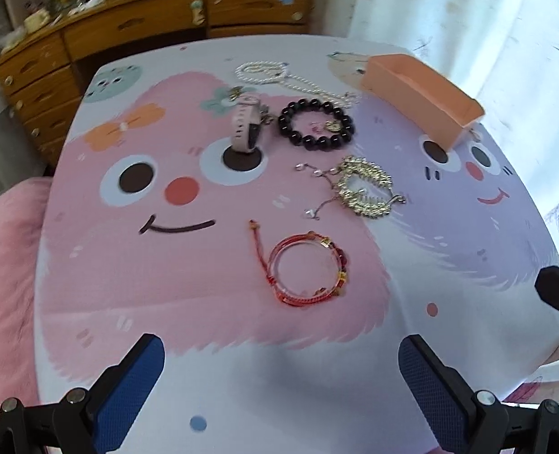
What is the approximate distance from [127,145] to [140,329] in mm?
212

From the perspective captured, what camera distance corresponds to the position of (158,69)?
0.373 metres

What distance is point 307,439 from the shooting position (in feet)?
0.514

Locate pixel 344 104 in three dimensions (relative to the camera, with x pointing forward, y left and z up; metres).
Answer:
(0.343, -0.086, 0.167)

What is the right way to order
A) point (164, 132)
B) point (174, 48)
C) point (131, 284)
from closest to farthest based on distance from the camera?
point (131, 284) → point (164, 132) → point (174, 48)

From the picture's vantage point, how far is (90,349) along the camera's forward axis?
0.173 metres

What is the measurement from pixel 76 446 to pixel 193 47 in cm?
55.1

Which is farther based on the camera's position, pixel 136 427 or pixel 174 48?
pixel 174 48

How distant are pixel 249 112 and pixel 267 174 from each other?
63 millimetres

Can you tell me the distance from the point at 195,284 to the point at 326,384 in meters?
0.127

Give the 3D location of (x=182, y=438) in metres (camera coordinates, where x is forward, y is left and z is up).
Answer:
(0.149, 0.071, -0.151)

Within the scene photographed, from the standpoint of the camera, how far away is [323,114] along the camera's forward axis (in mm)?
326

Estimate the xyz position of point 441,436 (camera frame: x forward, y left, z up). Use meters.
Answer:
(0.059, -0.053, -0.066)

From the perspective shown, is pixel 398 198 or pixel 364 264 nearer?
pixel 364 264

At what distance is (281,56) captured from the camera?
0.404m

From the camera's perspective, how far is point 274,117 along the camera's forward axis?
31.5cm

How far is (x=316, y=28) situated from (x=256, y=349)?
97.3cm

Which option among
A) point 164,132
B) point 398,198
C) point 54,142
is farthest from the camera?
point 54,142

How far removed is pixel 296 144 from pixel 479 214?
234 mm

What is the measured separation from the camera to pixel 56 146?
0.900 metres

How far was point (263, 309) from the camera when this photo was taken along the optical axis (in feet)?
0.669

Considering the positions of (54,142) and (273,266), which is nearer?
(273,266)

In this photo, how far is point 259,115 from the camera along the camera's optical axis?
297mm
